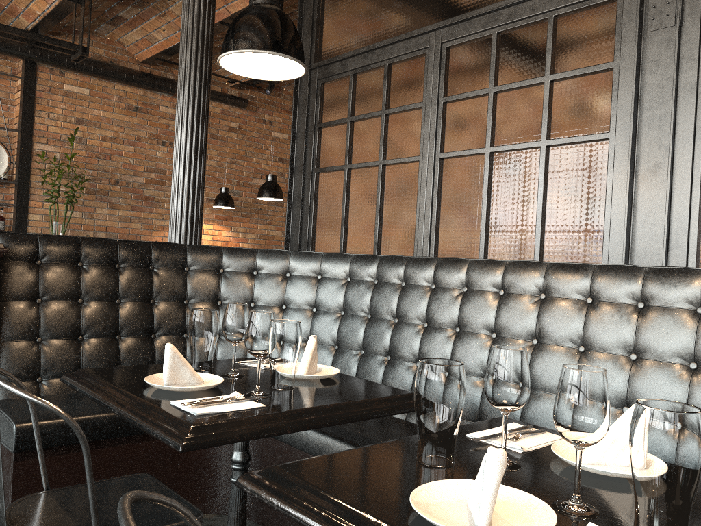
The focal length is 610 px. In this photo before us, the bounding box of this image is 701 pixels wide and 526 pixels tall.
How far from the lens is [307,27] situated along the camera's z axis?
4.24 m

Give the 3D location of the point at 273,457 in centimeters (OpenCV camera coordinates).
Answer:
(-33, 83, 259)

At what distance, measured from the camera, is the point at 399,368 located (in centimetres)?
270

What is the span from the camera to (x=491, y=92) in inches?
120

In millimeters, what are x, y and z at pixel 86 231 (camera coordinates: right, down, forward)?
(-3116, -368, 7167)

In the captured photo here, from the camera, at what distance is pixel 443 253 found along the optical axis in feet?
10.7

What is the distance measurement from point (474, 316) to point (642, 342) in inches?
26.4

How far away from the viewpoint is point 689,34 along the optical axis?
7.71 ft

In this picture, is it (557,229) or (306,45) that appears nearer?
(557,229)

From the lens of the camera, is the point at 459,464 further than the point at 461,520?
Yes

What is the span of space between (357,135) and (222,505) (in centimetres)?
226

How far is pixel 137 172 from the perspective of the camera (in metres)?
7.56

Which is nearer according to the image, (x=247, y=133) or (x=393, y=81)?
(x=393, y=81)

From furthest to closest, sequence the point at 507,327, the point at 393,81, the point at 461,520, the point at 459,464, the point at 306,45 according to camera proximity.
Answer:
the point at 306,45 > the point at 393,81 > the point at 507,327 > the point at 459,464 > the point at 461,520

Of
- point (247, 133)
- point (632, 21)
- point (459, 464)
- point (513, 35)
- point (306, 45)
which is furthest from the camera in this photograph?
point (247, 133)

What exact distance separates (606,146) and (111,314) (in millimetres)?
2387

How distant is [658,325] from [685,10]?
1.29m

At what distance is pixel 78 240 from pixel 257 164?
5.97 metres

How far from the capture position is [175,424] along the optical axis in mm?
1450

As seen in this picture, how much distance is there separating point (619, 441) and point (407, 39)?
9.04ft

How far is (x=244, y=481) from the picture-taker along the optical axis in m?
1.16

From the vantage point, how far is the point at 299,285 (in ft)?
10.5

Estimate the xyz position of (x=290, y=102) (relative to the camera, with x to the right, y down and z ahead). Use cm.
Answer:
(-89, -239, 904)
